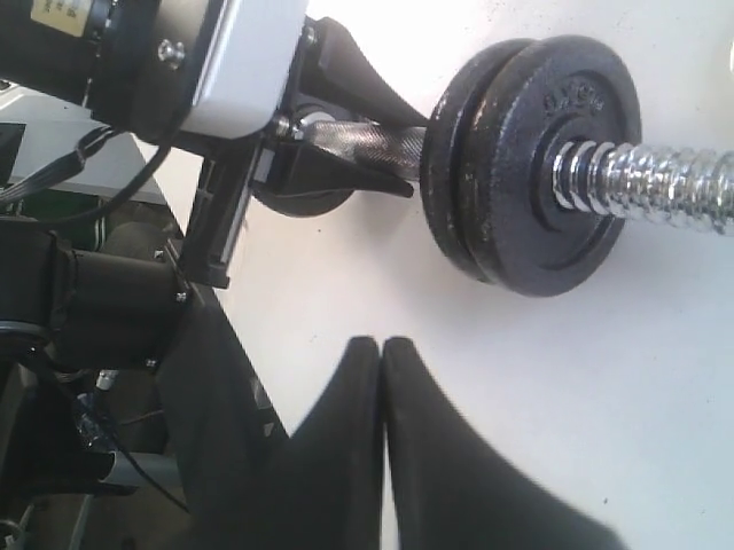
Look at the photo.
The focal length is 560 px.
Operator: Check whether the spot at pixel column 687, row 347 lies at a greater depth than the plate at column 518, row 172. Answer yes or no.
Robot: yes
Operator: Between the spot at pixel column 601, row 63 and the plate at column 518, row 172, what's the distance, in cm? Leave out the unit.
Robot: 4.5
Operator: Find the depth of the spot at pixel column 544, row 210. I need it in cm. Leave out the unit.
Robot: 17.9
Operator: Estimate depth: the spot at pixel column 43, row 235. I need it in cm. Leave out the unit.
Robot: 43.5
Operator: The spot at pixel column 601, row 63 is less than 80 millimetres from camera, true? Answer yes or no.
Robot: no
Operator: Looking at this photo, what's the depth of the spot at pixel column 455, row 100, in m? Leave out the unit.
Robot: 0.178
